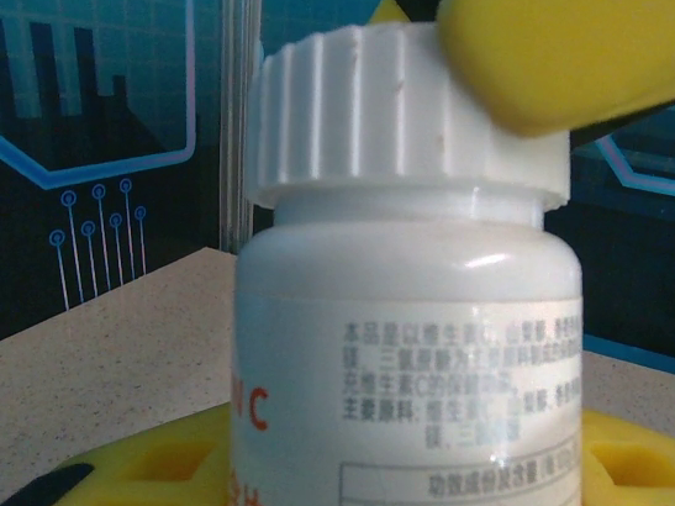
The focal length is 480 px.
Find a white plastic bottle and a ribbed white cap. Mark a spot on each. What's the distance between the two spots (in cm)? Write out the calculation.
White plastic bottle: pixel (407, 354), depth ≈ 4.6 cm
Ribbed white cap: pixel (360, 106), depth ≈ 4.8 cm
Offset across the image ≈ 2.5 cm
Depth offset = 4.8 - 4.6 = 0.2 cm
Total distance = sqrt(offset across the image^2 + depth offset^2) = sqrt(2.5^2 + 0.2^2) = 2.5 cm
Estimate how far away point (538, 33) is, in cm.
4.1
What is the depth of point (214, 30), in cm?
64.5
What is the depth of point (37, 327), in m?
0.493
